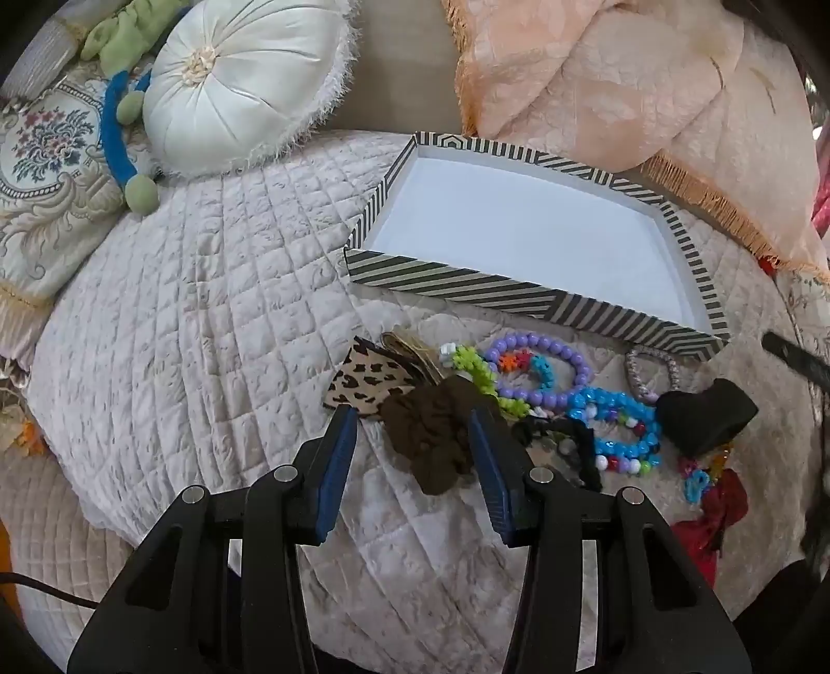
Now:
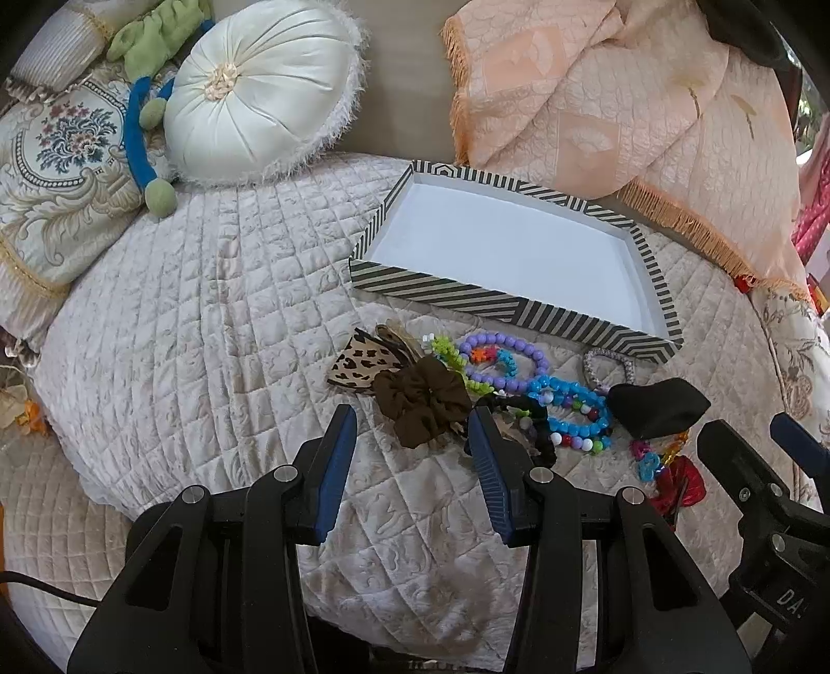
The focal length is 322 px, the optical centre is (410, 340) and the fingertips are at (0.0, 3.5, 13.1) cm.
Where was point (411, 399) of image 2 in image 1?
[432, 431]
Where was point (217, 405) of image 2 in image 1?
[198, 435]
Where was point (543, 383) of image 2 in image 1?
[586, 397]
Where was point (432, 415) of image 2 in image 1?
[463, 454]
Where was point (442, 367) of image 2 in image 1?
[469, 387]
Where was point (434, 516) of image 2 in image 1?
[459, 564]
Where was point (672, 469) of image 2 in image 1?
[719, 487]
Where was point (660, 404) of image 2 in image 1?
[709, 412]
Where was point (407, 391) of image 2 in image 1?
[427, 421]
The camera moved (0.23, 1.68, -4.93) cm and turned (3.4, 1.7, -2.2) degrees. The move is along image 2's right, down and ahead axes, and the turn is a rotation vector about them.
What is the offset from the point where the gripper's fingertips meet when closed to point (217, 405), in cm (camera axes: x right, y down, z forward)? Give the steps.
Match in image 1: (198, 435)
Lens distortion: too large to triangulate
Depth by eye ≈ 21.3 cm
Right of the camera ≈ -15.0 cm
Down from the camera ≈ 5.1 cm
From the fingertips = (right, down, depth) − fingertips = (-15.0, 5.1, 21.3) − (0.0, 3.5, 13.1) = (-15.0, 1.6, 8.2) cm
Between the fingers? no
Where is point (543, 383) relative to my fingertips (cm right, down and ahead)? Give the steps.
Match in image 1: (586, 397)
Lens distortion: too large to triangulate
Depth by eye ≈ 22.2 cm
Right of the camera ≈ 9.8 cm
Down from the camera ≈ 3.2 cm
From the fingertips = (right, down, depth) − fingertips = (9.8, 3.2, 22.2) − (0.0, 3.5, 13.1) = (9.8, -0.3, 9.1) cm
Between the fingers? no
